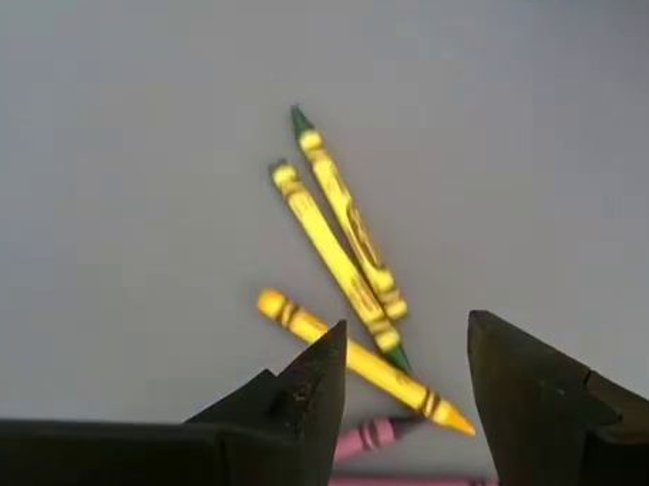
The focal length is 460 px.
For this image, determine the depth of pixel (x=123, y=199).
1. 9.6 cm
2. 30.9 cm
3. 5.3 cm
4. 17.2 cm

4

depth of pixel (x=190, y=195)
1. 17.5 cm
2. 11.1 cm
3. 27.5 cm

1

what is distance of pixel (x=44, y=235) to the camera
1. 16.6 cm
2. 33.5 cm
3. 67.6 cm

1

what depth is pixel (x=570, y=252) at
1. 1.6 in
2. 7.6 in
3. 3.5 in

2

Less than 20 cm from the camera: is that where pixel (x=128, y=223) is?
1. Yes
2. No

1

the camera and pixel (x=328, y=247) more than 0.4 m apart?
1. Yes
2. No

2

